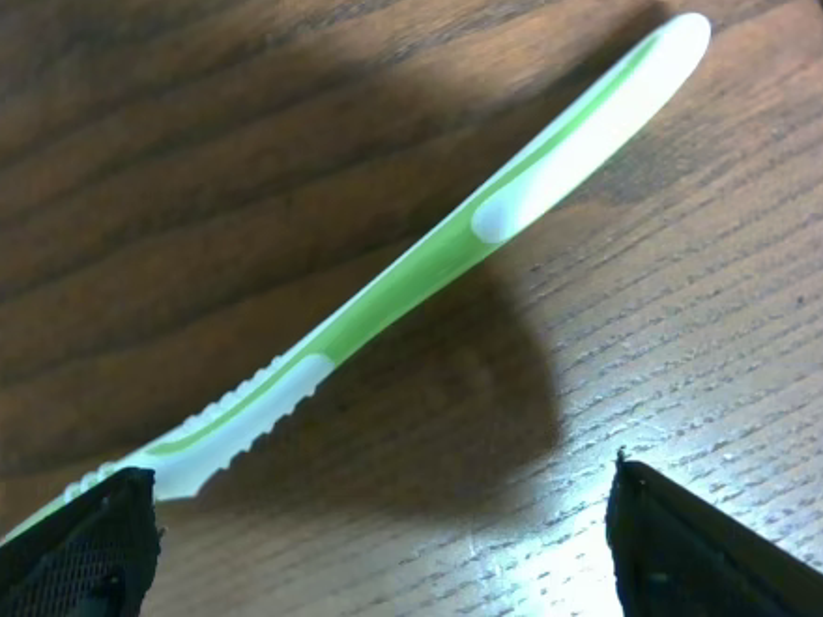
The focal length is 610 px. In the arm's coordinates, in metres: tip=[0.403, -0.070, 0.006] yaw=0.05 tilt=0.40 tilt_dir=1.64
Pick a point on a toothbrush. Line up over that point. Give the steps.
Toothbrush: at (191, 451)
Spot straight below the gripper: (365, 459)
Gap right in the image ≈ -0.031 m
Gap up in the image ≈ 0.003 m
Image right, in the arm's axes = (cos(yaw), sin(yaw)) = (cos(0.05), sin(0.05)) = (0.999, 0.050)
Image up, in the arm's axes = (-sin(yaw), cos(yaw)) = (-0.050, 0.999)
Move = gap right * image right + gap up * image up = -0.031 * (0.999, 0.050) + 0.003 * (-0.050, 0.999) = (-0.031, 0.001) m
Goal = tip + move = (0.403, -0.070) + (-0.031, 0.001) = (0.372, -0.069) m
Distance to move = sqrt((-0.031)^2 + 0.001^2) = 0.031 m
Lined up already (within 0.02 m)? 0.031 >= 0.02, so no
